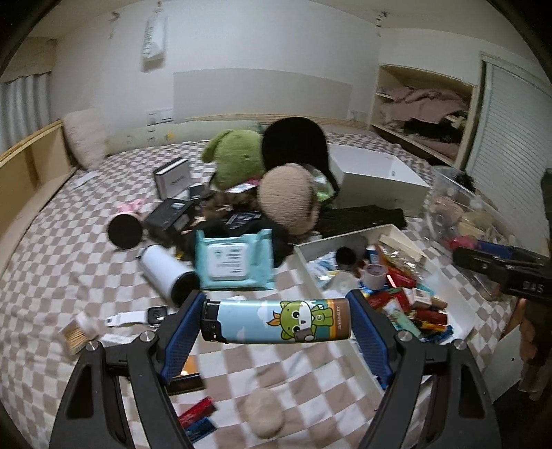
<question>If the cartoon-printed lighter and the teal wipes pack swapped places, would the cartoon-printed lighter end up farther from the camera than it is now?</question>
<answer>yes</answer>
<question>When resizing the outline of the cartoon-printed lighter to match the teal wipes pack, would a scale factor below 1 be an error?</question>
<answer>yes</answer>
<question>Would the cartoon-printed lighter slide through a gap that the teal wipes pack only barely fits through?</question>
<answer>yes</answer>
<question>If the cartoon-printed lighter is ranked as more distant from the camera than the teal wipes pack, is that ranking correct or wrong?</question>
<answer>wrong</answer>
